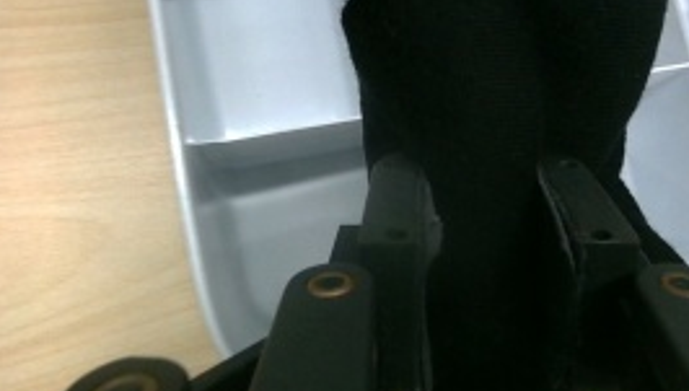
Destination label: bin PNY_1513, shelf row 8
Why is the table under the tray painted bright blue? The table isn't blue; it has a light wood-grain surface.
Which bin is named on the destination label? Bin PNY_1513
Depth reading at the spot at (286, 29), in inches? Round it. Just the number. 9
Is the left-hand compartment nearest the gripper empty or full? Empty
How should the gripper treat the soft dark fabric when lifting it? Close the jaws firmly enough to pinch the fabric, then lift it slowly so it doesn't snag on the dividers.
